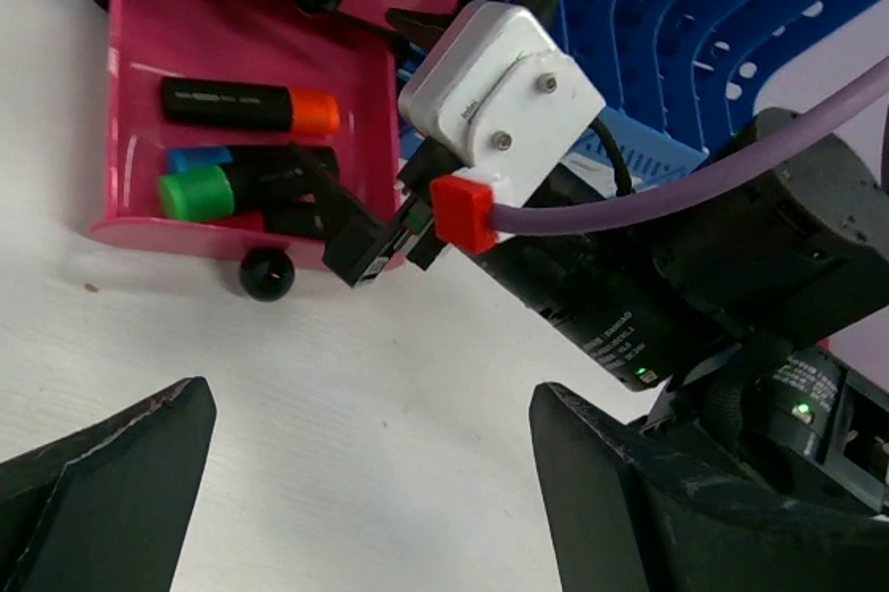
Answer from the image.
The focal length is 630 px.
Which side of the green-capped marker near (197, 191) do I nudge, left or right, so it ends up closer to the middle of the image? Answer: left
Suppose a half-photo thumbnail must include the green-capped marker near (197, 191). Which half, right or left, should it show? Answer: left
